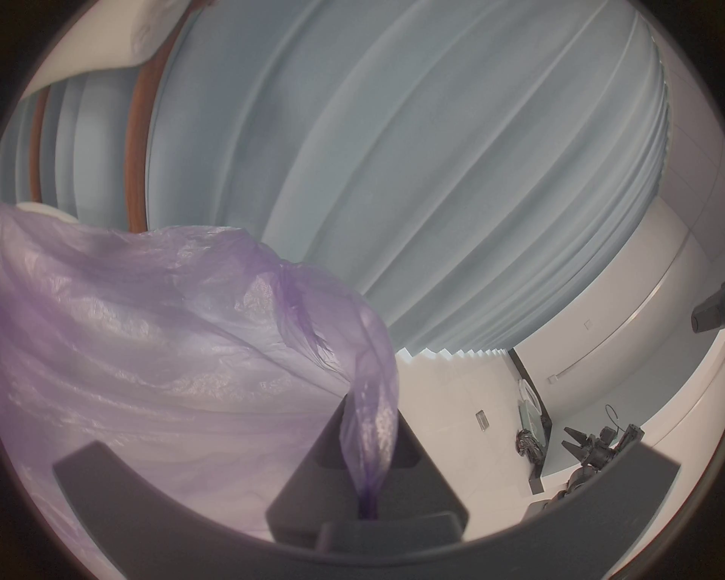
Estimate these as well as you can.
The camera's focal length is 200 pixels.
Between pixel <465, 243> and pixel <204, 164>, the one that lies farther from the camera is pixel <465, 243>.
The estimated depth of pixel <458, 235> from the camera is 38 centimetres.
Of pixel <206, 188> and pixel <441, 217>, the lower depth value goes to pixel <206, 188>.
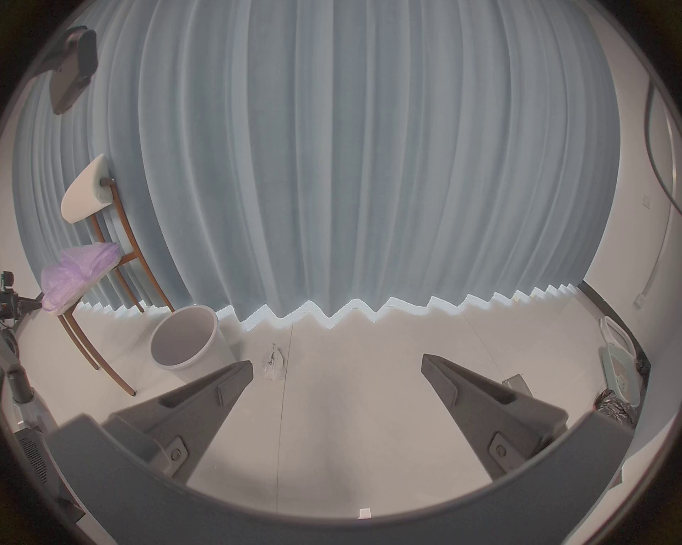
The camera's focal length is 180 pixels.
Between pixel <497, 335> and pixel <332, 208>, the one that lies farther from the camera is pixel <497, 335>.
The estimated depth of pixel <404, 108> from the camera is 36 centimetres.
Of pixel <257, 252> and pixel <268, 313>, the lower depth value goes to pixel <257, 252>.
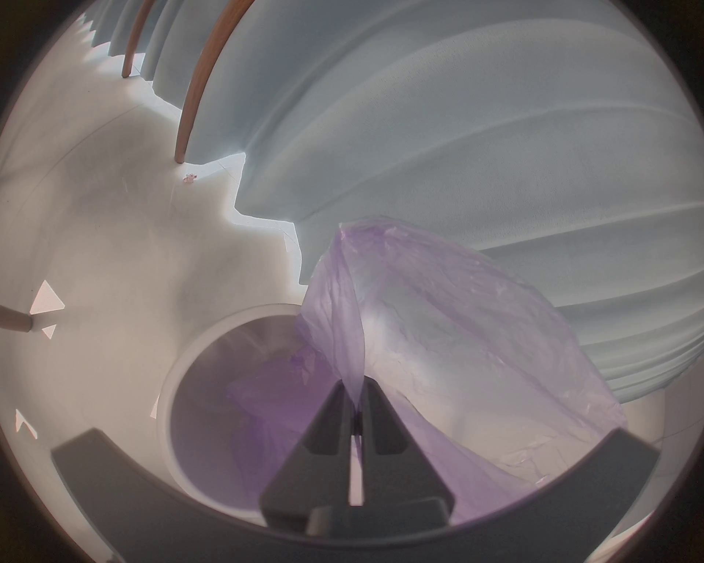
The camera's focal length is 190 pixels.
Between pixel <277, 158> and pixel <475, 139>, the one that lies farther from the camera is pixel <277, 158>.
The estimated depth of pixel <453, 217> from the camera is 21 centimetres.
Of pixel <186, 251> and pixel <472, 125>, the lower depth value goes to pixel <472, 125>.
